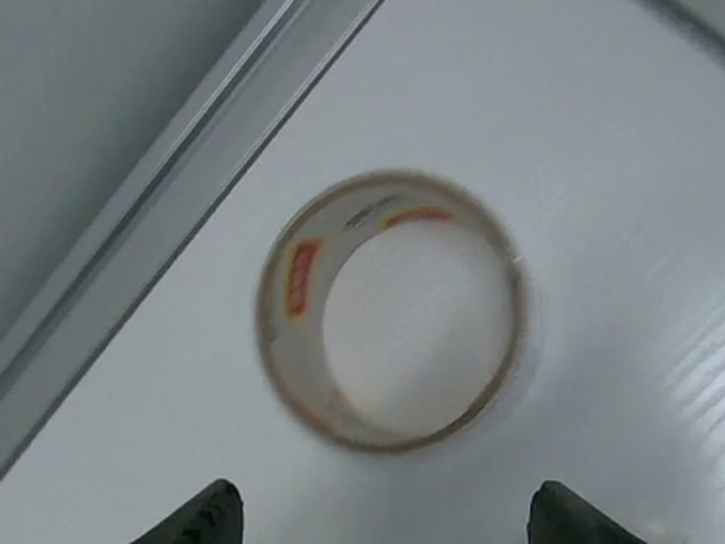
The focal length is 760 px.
### How far must the arm move sideways so the gripper is aligned with the tape roll @ (371, 203), in cm? Just the number. Count right as positive.
-0.5

### Report the distance the tape roll @ (371, 203) lies ahead of the fingertips along the gripper's heading. Use cm. Just the number.
12.5

